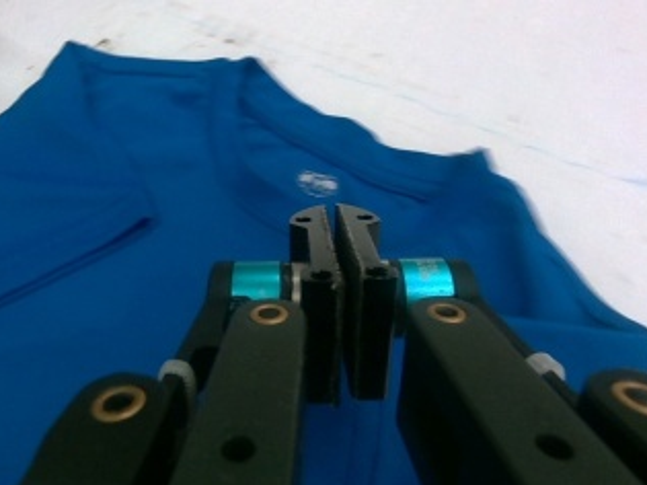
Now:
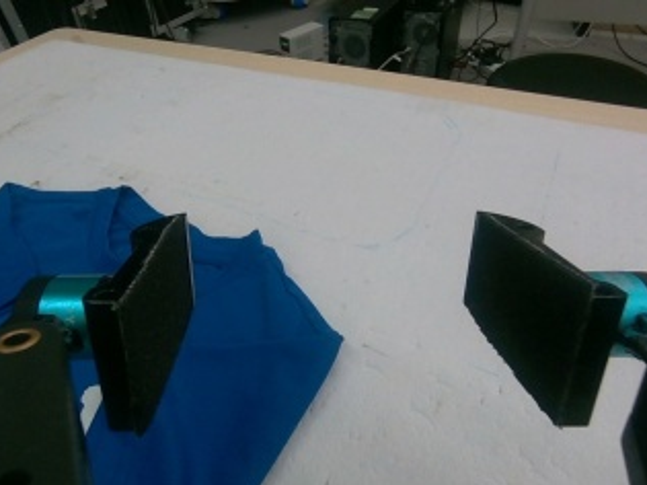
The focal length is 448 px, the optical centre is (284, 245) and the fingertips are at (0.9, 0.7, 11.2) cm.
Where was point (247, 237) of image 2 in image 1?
[462, 157]
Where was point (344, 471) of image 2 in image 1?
out of view
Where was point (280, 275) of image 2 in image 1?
[533, 229]
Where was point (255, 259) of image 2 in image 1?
[492, 201]
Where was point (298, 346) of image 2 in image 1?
[592, 342]
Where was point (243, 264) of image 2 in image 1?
[466, 203]
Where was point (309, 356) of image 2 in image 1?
[610, 360]
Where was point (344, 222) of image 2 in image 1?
[592, 138]
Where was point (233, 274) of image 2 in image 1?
[450, 217]
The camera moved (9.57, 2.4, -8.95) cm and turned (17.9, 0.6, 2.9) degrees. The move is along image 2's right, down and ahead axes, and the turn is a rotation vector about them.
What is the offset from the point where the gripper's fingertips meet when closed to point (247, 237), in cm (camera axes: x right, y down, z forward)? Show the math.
Match in image 1: (462, 157)
Lens distortion: small
Without the rotation = (462, 157) rotated by (-17.9, -0.6, -2.9) degrees = (453, 290)
Shift in x = 453 - 247 = 206 px
Pixels from centre = 453 - 284 = 169 px
Depth = (focal length × move right - pixels from centre × move ahead) / shift = (448 × 9.57 - 169 × (-8.95)) / 206 = (4287.36 - (-1512.55)) / 206 = 5799.91 / 206 = 28.2 cm
Right of the camera = (x - centre x) × depth / focal length = (247 - 284) × 28.2 / 448 = -2.3 cm
Down from the camera = (y - centre y) × depth / focal length = (237 - 245) × 28.2 / 448 = -0.5 cm
From the fingertips = (right, down, depth) - fingertips = (-2.3, -0.5, 28.2) - (0.9, 0.7, 11.2) = (-3.2, -1.2, 17.0) cm
Between the fingers? no
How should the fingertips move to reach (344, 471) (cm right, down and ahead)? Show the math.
Match in image 1: out of view, so can't triangulate
Depth ≈ 18.7 cm
Right of the camera = (x - centre x) × depth / focal length = (344 - 284) × 18.7 / 448 = 2.5 cm
Down from the camera = (y - centre y) × depth / focal length = (471 - 245) × 18.7 / 448 = 9.4 cm
From the fingertips = (right, down, depth) - fingertips = (2.5, 9.4, 18.7) - (0.9, 0.7, 11.2) = (1.6, 8.7, 7.5) cm
Between the fingers? no
